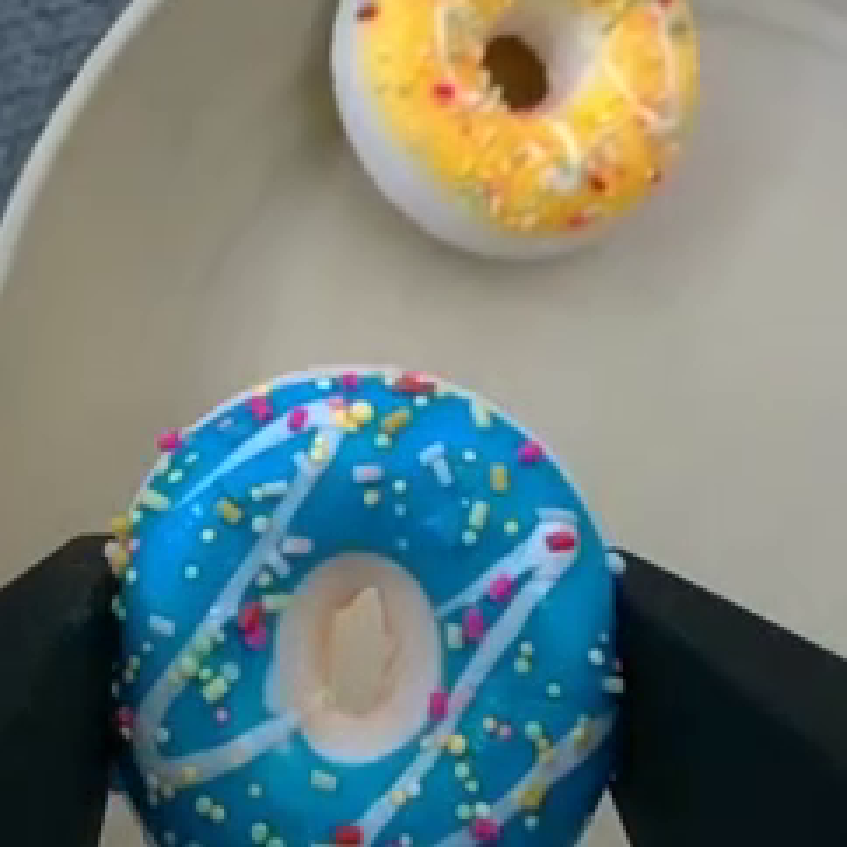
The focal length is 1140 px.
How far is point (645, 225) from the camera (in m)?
0.171
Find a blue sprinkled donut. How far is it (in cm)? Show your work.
Position in the image: (365, 799)
Edges: (122, 672), (611, 651)
Size in pixels = √((611 - 122)² + (672 - 651)²) = 489 px
Actual size ≈ 4.0 cm
Depth = focal length × actual size / size in pixels = 1140 × 4.0 / 489 = 9.3 cm
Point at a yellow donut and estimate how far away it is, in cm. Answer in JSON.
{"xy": [512, 47], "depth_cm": 15.7}
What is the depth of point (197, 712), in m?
0.091
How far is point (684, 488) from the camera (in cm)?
16.6
